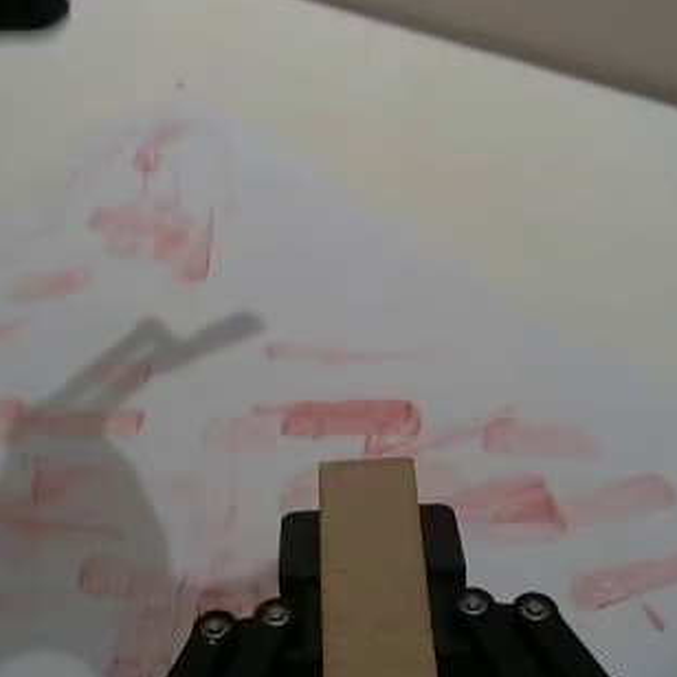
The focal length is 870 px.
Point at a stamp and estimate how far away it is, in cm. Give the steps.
Location: (374, 629)
Endpoints: (321, 586), (424, 582)
Apparent span = √((424 - 321)² + (586 - 582)²) = 103 px
Actual span ≈ 1.7 cm
Depth = focal length · actual span / apparent span = 870 · 1.7 / 103 = 14.4 cm
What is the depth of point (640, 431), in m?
0.259
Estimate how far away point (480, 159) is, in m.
0.348
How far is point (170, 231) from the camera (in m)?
0.328
